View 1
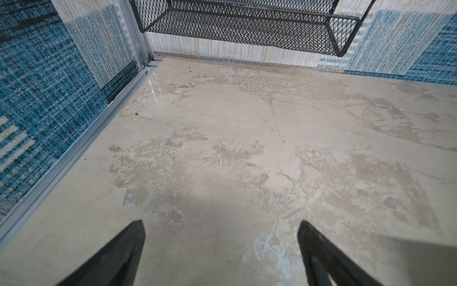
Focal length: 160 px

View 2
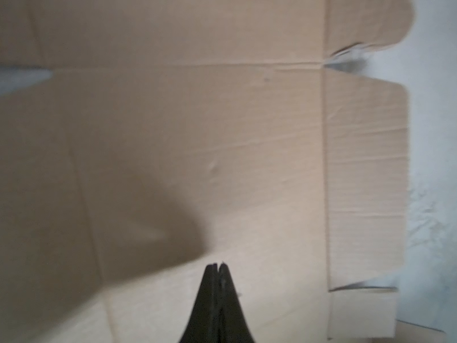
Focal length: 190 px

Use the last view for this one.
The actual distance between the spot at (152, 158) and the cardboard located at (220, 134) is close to 4 centimetres.
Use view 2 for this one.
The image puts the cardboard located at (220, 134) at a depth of 11 centimetres.
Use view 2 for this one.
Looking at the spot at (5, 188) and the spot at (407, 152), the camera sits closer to the spot at (5, 188).
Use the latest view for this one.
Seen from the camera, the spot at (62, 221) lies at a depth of 8 centimetres.
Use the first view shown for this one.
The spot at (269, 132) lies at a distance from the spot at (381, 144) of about 16 centimetres.
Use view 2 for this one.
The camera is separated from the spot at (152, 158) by 9 centimetres.
